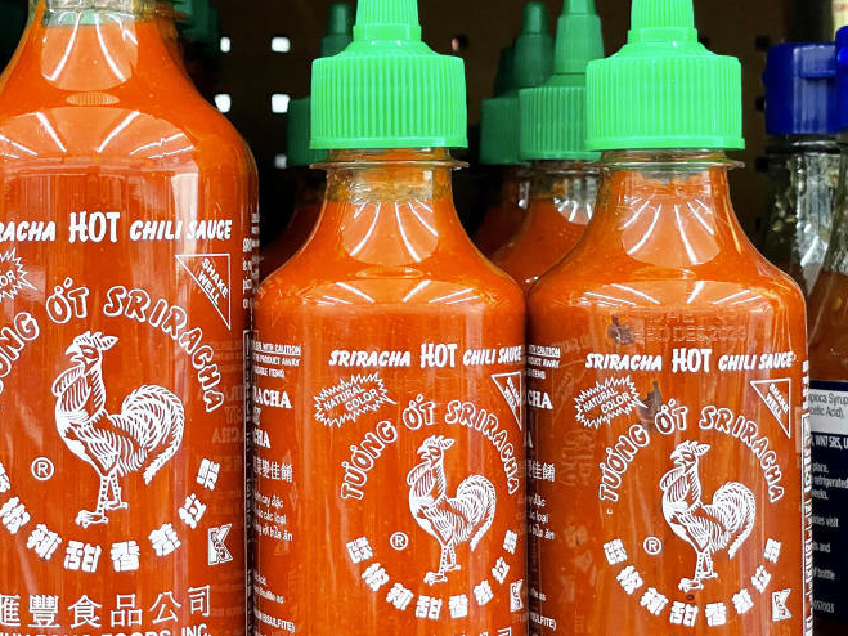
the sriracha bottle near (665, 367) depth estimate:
0.449 m.
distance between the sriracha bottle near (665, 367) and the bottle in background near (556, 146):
0.093 m.
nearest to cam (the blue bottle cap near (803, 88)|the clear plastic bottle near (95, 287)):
The clear plastic bottle.
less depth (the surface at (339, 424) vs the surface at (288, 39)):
The surface at (339, 424).
